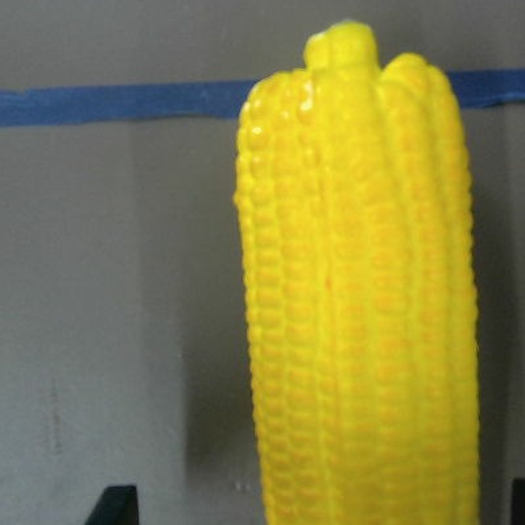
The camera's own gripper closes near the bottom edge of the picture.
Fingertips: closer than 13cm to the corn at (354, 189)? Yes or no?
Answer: yes
